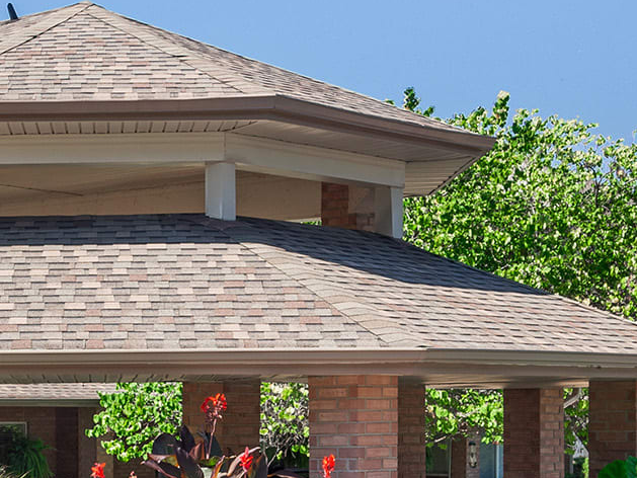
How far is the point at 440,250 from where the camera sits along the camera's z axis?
2588cm

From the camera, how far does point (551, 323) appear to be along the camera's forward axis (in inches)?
609

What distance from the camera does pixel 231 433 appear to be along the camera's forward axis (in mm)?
18711

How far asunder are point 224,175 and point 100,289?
2.03 metres

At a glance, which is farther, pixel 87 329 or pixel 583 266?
pixel 583 266

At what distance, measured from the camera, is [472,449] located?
39.7 metres

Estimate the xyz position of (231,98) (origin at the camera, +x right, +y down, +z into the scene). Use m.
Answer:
(-0.75, -1.21, 14.44)

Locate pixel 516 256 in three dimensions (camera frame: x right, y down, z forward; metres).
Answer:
(2.99, 0.27, 25.86)

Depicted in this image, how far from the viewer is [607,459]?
657 inches

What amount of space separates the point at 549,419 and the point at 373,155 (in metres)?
4.49

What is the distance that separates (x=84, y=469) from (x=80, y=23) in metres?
18.4

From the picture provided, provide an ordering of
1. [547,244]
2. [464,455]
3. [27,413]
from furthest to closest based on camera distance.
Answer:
[464,455]
[27,413]
[547,244]

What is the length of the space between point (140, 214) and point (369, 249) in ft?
14.3

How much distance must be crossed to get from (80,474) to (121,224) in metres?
19.5

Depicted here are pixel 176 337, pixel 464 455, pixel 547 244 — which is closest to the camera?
pixel 176 337

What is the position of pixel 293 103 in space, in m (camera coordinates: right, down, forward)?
(-0.23, -1.18, 14.64)

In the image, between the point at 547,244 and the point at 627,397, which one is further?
the point at 547,244

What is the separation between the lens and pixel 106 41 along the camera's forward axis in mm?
16639

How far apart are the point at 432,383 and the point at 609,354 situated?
9.75 feet

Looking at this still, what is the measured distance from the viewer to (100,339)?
13.0 metres

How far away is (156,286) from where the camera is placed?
1408cm

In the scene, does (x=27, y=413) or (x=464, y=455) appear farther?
(x=464, y=455)

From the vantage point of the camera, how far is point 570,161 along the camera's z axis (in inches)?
1081
